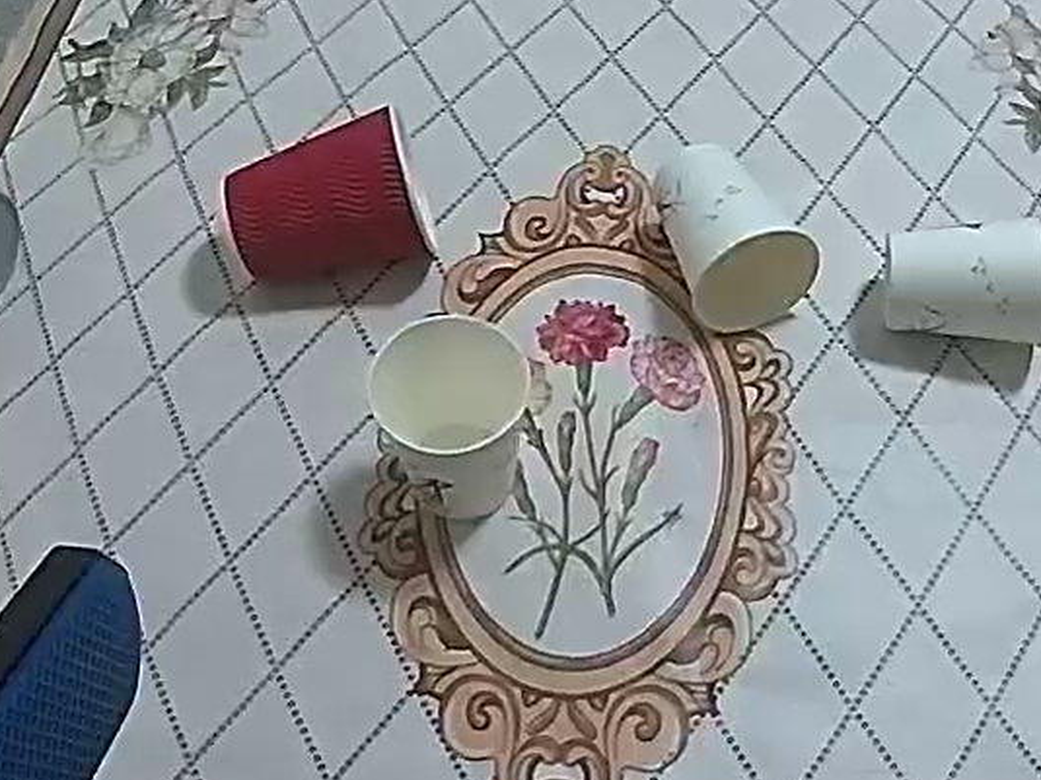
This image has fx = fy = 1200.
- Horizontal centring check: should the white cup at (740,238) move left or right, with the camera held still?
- Left
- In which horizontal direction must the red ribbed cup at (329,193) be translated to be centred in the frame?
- Right
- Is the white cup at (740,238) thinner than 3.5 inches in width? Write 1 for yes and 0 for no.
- 1
